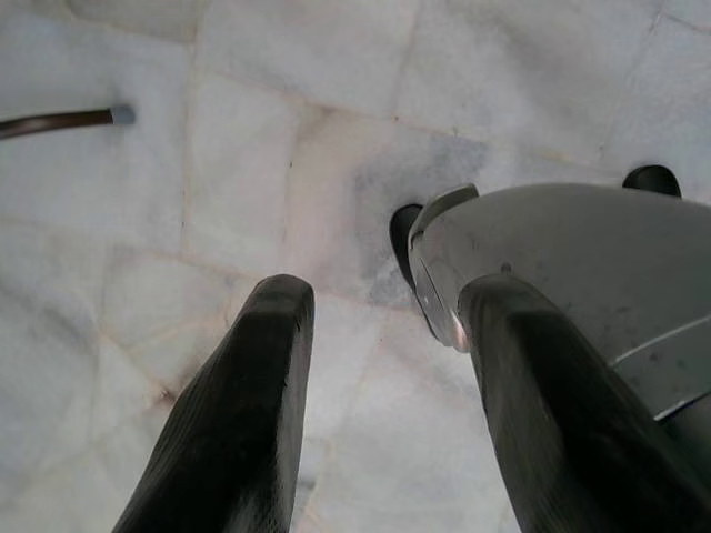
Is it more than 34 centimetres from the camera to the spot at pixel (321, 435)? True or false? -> True.
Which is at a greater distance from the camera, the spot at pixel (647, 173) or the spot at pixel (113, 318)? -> The spot at pixel (113, 318).
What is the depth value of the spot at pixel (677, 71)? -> 56.5 centimetres.
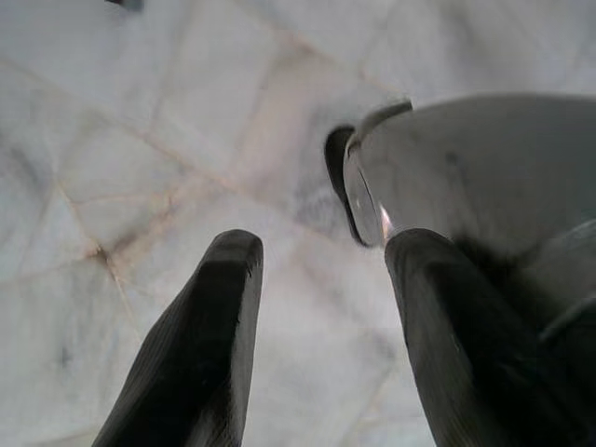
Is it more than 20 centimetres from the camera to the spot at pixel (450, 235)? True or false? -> False.
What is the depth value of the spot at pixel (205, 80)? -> 59.9 centimetres.
